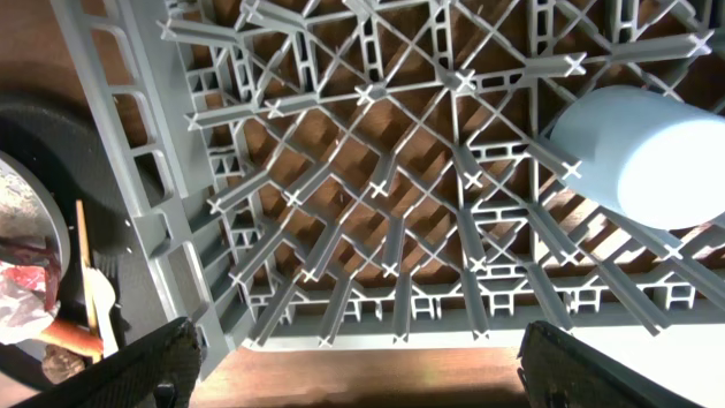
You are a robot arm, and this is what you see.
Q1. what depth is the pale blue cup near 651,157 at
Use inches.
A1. around 7.0 in

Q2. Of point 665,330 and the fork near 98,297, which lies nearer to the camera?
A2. point 665,330

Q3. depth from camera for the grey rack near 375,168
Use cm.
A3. around 29.0 cm

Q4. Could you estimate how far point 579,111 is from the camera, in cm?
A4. around 23.7 cm

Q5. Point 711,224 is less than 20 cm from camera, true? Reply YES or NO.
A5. NO

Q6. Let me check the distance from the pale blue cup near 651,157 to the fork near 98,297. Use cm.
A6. around 48.9 cm

